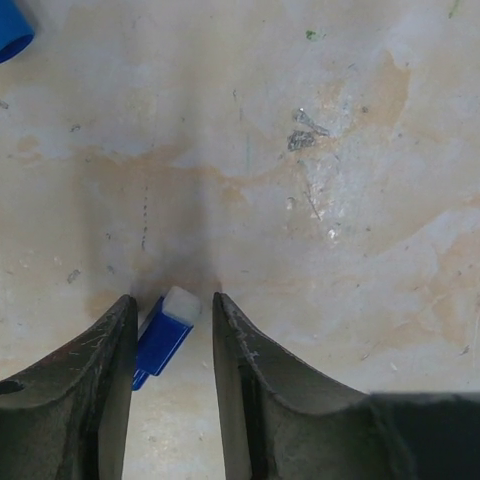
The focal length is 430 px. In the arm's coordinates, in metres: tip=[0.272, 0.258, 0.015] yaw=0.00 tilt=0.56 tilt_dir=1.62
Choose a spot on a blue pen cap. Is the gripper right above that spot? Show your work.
Blue pen cap: at (7, 25)
Going straight down, the gripper lands at: (174, 302)
Offset right in the picture: about -0.042 m
Offset up in the picture: about 0.084 m
Picture right, in the arm's axes = (cos(yaw), sin(yaw)) = (cos(0.00), sin(0.00)) = (1.000, 0.000)
Picture up, in the arm's axes = (-sin(yaw), cos(yaw)) = (0.000, 1.000)
Move = offset right * picture right + offset up * picture up = -0.042 * (1.000, 0.000) + 0.084 * (0.000, 1.000) = (-0.042, 0.084) m
New position = tip + move = (0.272, 0.258) + (-0.042, 0.084) = (0.230, 0.342) m
Length of the move = sqrt((-0.042)^2 + 0.084^2) = 0.094 m
Lined up (within 0.02 m)? 0.094 >= 0.02, so no
